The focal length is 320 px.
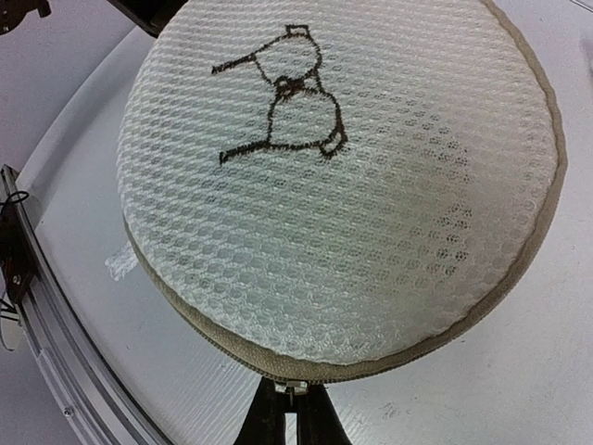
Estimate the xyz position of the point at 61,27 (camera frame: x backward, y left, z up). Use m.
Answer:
(-0.392, 0.409, 0.350)

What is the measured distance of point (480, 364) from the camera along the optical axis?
0.178m

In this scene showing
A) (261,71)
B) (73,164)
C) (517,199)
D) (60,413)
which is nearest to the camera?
(517,199)

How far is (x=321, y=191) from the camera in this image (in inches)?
3.08

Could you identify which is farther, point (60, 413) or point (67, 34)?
point (67, 34)

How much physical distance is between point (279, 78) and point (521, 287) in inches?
8.45

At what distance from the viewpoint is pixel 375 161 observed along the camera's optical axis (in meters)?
0.077

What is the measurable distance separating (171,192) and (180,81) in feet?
0.134

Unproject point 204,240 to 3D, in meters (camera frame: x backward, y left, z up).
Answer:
(-0.081, 0.022, -0.004)

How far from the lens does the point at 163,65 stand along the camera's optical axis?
3.92 inches

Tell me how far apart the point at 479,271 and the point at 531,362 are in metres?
0.182

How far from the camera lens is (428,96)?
7.8 centimetres

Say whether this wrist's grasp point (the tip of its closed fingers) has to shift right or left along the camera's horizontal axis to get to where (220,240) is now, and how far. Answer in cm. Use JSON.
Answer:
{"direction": "left", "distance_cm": 1.8}

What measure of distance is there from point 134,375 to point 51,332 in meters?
0.138

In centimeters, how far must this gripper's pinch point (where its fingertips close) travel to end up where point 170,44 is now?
12.8

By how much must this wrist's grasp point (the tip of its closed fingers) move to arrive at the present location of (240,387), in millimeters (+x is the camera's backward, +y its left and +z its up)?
(-126, 39, -75)

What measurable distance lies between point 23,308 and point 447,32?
500 mm

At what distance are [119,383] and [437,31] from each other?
34.1 cm

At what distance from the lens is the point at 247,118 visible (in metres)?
0.088

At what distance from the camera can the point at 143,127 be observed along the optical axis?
9.5 cm

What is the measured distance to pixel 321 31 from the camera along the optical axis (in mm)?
90

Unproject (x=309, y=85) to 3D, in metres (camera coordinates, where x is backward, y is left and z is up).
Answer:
(-0.086, -0.005, 0.040)

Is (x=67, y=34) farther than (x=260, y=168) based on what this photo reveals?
Yes

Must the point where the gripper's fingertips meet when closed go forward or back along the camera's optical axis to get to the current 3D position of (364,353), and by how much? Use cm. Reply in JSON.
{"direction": "back", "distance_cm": 2.9}

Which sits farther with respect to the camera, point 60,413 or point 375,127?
point 60,413

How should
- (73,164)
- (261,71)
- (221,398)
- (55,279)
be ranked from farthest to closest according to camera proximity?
(73,164), (55,279), (221,398), (261,71)

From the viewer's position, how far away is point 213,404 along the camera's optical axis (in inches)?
8.70
